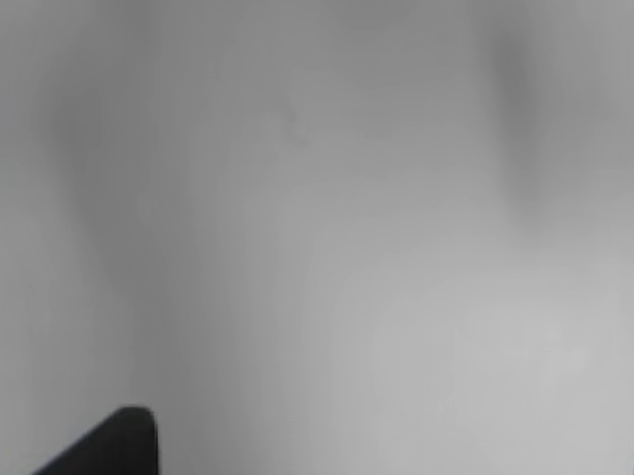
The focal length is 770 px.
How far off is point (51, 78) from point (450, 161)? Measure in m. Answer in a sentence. In the real scene, point (450, 161) and point (51, 78) are separated by 0.098 m, point to point.
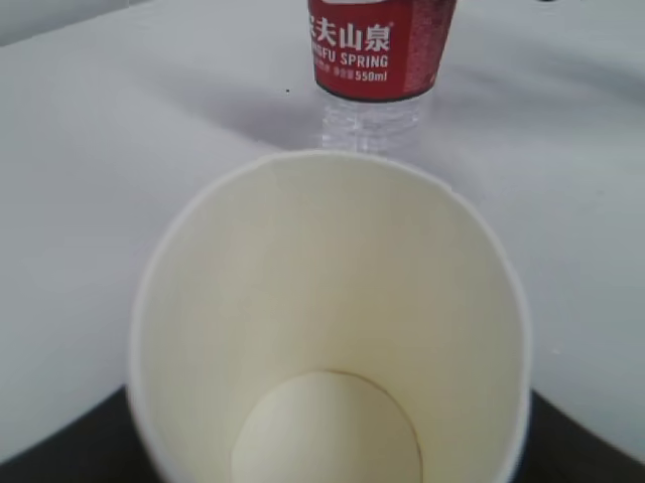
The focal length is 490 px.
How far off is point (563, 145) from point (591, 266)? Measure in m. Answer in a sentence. In the real scene, point (591, 266) and point (563, 145) are separated by 0.108 m, point to point.
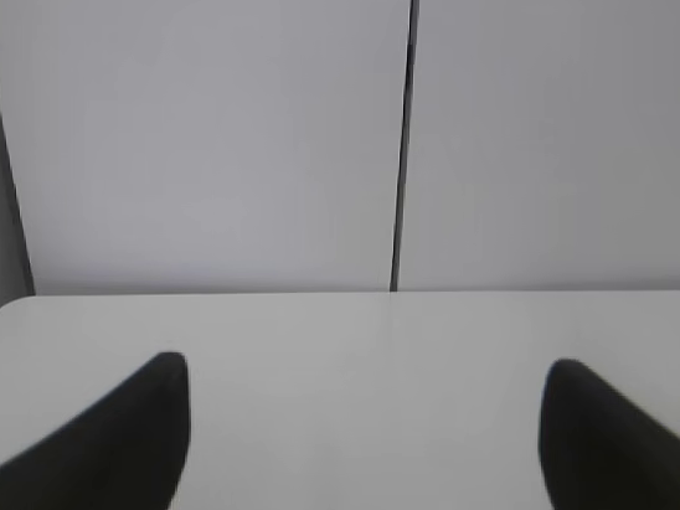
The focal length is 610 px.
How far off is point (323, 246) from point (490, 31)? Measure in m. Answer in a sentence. In the real scene, point (490, 31) and point (323, 246) are separated by 0.265 m, point to point.
